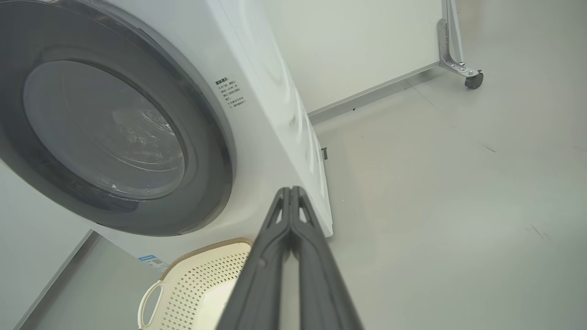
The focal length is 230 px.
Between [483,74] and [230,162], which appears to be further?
[483,74]

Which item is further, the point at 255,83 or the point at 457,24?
the point at 457,24

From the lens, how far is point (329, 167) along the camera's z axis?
838 mm

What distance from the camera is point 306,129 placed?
682 millimetres

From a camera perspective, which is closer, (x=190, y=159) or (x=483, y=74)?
(x=190, y=159)

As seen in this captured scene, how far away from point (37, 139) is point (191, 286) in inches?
19.03

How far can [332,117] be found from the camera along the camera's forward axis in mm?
1102

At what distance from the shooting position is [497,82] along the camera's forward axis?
2.650 feet

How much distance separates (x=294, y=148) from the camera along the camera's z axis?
1.525 feet

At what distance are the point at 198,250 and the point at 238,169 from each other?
0.932 feet

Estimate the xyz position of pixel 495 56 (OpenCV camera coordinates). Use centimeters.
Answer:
(88.4, -46.8, 93.3)

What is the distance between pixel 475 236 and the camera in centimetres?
47.3

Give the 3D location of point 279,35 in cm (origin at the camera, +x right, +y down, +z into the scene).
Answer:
(-4.6, -47.8, 82.9)

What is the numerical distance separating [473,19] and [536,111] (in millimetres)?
1021

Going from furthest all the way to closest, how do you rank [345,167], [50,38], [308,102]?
1. [308,102]
2. [345,167]
3. [50,38]

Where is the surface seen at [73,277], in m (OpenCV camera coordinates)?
(-1.064, 0.558, 1.046)

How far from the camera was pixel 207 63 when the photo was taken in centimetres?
31.8

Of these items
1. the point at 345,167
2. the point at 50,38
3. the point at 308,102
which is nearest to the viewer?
the point at 50,38

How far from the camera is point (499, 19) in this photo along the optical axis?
1147mm

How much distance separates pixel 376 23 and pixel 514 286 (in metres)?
0.869

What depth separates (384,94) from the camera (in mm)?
1065

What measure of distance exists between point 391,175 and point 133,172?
2.266 ft

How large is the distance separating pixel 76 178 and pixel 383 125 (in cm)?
95.0
